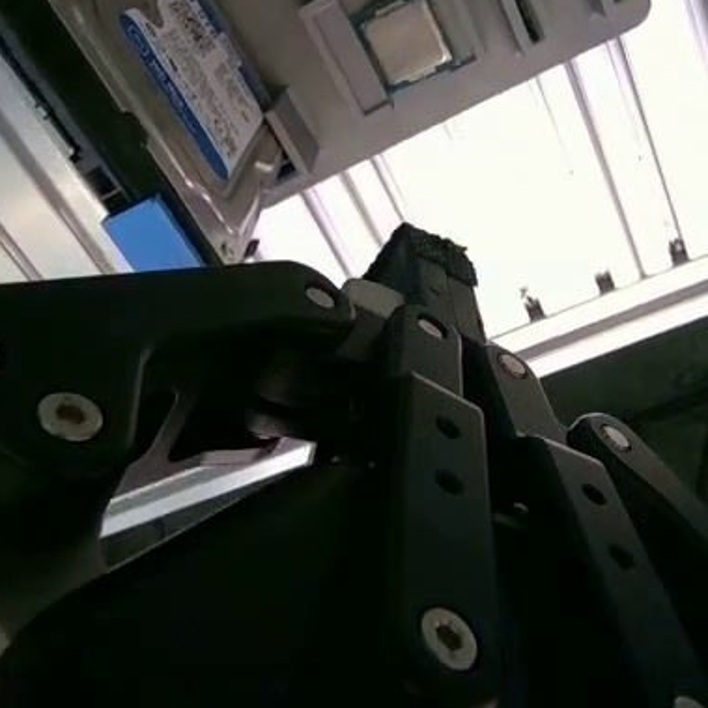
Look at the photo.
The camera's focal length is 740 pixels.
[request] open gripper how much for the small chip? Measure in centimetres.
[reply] Roughly 3.1 cm.
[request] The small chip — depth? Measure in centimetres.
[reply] Roughly 32.1 cm.
